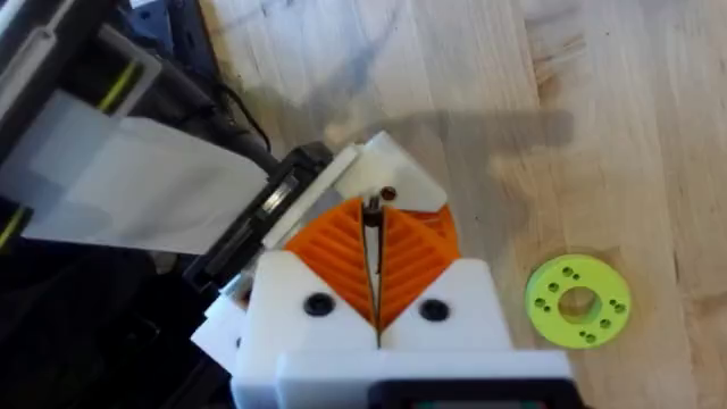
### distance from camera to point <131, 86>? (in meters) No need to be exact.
0.12 m from the camera.

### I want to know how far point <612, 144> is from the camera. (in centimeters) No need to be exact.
The camera is 37 cm from point <612, 144>.

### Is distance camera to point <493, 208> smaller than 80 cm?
yes

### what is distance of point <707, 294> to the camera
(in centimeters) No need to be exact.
Maybe 38 cm.

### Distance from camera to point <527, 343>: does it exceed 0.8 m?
no

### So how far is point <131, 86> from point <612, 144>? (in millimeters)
About 377 mm, straight-line.

